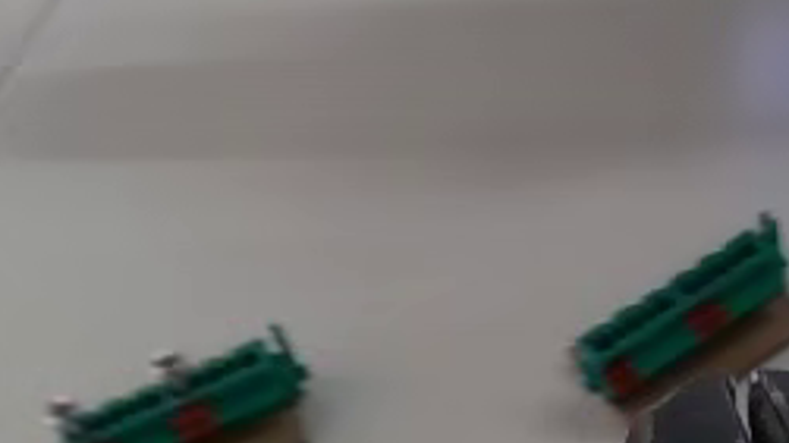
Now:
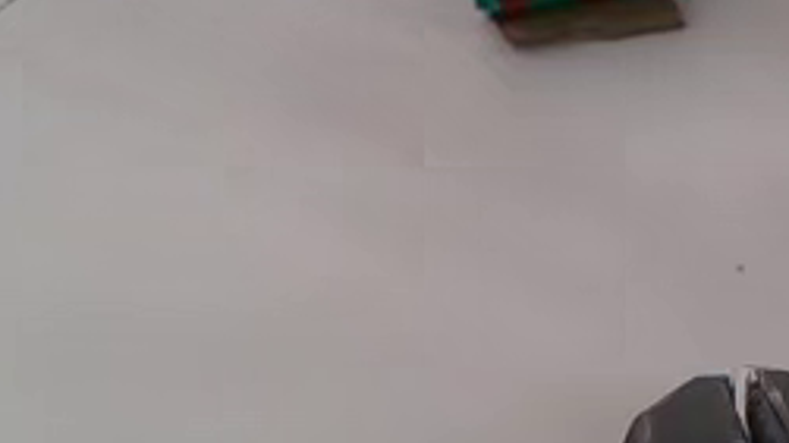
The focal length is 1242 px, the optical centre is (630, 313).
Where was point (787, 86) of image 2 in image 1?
[429, 427]
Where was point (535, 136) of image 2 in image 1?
out of view
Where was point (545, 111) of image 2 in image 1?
out of view
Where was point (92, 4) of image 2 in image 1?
out of view
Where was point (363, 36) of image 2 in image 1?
out of view
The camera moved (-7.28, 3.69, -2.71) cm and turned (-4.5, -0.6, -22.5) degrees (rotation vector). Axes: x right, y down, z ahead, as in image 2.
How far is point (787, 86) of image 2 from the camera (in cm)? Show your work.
Same point in image 1: (429, 427)
Lens distortion: small
With the camera's turn undone = (429, 427) rotated by (4.5, 0.6, 22.5) degrees = (433, 249)
Parallax in x = 433 - 787 = -354 px
Pixels from centre = 433 - 630 = -197 px
Depth = (focal length * move right - pixels from centre * move ahead) / parallax = (1242 * (-7.28) - (-197) * (-2.71)) / (-354) = (-9041.76 - 533.87) / (-354) = -9575.63 / (-354) = 27.0 cm
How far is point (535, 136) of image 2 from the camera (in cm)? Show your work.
Same point in image 1: out of view, so can't triangulate
Estimated depth ≈ 25.4 cm
